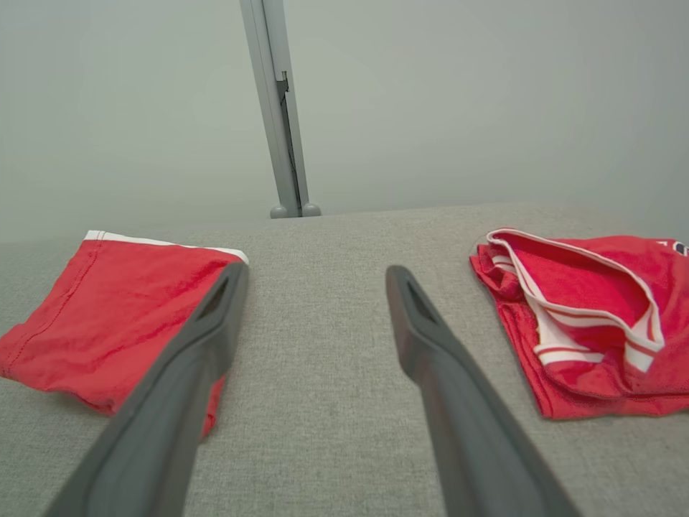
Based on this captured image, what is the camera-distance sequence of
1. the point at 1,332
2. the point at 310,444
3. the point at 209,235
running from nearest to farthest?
the point at 310,444
the point at 1,332
the point at 209,235

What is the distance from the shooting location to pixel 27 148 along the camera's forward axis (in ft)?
2.195

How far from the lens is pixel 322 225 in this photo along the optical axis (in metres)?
0.429

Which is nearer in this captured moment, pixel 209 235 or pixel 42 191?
pixel 209 235

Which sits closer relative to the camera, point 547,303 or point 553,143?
point 547,303

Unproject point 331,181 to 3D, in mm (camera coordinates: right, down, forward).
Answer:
(-28, -157, 706)

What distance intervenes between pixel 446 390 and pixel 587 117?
2.403 feet

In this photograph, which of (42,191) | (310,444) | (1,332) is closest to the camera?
(310,444)

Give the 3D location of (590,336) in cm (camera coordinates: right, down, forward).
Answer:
(15.6, 5.0, 23.0)

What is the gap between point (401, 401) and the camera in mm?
224

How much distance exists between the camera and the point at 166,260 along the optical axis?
288 millimetres

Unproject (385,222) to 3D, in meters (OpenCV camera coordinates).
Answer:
(0.048, -0.044, 0.426)

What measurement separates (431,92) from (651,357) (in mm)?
535

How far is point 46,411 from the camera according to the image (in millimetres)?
226

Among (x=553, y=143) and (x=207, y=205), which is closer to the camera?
(x=553, y=143)

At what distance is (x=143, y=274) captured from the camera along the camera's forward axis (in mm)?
277

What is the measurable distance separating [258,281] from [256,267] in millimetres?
25

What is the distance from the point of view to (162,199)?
73.1cm

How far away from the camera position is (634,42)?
548 mm

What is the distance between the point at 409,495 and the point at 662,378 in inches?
6.34

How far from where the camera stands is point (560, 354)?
0.749 ft

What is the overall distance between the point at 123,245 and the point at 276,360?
0.174 m

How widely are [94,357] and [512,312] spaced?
0.293 meters
